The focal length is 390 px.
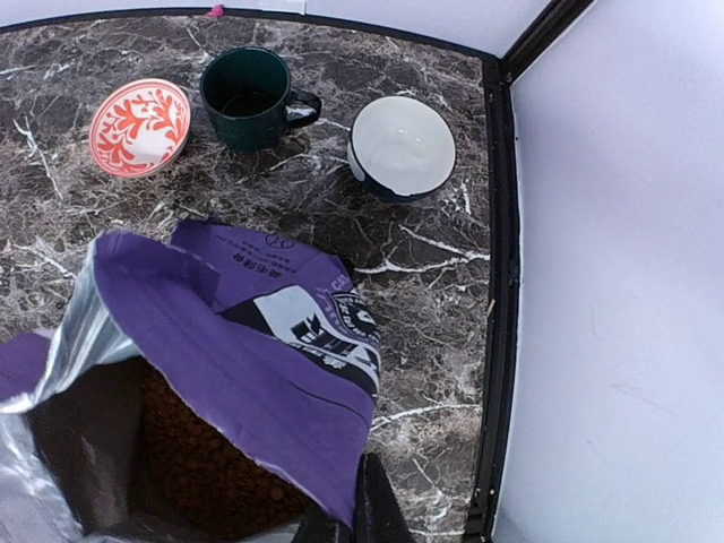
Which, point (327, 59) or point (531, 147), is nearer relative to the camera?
point (327, 59)

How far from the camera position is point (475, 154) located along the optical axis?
1.503 feet

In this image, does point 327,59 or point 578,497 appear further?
point 327,59

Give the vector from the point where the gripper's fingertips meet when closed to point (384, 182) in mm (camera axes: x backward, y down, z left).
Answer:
(-270, -138, -31)

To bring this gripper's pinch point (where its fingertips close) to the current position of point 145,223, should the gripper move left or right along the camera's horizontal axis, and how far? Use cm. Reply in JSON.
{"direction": "left", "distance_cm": 22.4}

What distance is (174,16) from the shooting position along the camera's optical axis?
415 mm

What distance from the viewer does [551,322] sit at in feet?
1.387

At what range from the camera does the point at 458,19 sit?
1.489ft

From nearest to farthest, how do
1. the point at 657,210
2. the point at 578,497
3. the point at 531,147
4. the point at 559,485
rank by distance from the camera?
1. the point at 657,210
2. the point at 578,497
3. the point at 559,485
4. the point at 531,147

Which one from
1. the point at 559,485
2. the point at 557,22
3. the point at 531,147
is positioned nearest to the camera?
the point at 559,485

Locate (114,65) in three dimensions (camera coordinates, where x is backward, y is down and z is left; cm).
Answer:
(-39.2, -27.1, 30.9)

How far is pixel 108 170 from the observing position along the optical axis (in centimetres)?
32.1

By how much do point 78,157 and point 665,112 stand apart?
2.062ft

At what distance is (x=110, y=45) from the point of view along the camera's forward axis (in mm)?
393

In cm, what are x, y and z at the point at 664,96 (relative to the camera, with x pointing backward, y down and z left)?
(-25.5, -16.5, -29.4)

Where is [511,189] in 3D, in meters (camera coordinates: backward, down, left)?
(-0.502, -0.116, -0.224)

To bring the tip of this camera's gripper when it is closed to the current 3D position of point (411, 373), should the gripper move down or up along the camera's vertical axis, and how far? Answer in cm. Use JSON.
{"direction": "down", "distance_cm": 5.8}

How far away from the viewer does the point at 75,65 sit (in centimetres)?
38.1

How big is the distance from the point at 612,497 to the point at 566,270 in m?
0.256

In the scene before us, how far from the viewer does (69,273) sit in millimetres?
355

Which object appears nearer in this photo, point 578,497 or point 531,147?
point 578,497

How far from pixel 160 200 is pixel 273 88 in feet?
0.566

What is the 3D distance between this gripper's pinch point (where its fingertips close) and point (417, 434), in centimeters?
33.9

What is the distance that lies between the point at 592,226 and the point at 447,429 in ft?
0.908

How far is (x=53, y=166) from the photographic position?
1.193 ft

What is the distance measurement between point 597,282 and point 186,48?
56.1cm

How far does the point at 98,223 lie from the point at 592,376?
1.823ft
